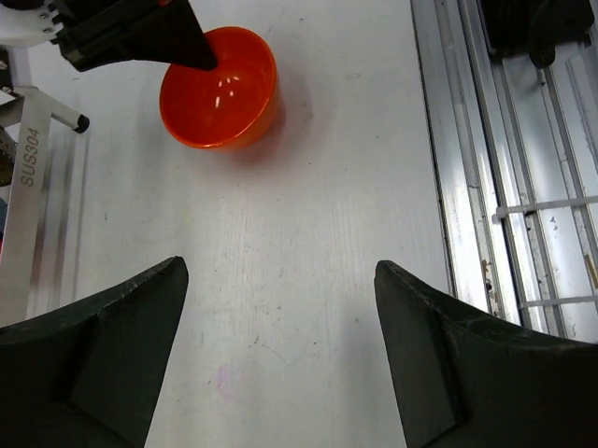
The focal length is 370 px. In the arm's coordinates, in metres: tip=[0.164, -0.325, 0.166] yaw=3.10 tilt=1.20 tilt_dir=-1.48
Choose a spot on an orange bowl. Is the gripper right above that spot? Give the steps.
Orange bowl: at (222, 107)
Spot straight below the gripper: (352, 302)
Error right in the picture ≈ -0.111 m
Error up in the picture ≈ 0.184 m
Picture right, in the arm's axes = (cos(yaw), sin(yaw)) = (cos(3.10), sin(3.10)) = (-0.999, 0.042)
Picture up, in the arm's axes = (-sin(yaw), cos(yaw)) = (-0.042, -0.999)
Move = error right · picture right + error up · picture up = -0.111 · (-0.999, 0.042) + 0.184 · (-0.042, -0.999) = (0.103, -0.188) m
Target = tip + move = (0.164, -0.325) + (0.103, -0.188) = (0.267, -0.513) m
Distance to move = √(0.103² + (-0.188)²) = 0.214 m
Lined up (within 0.02 m)? 0.214 ≥ 0.02, so no
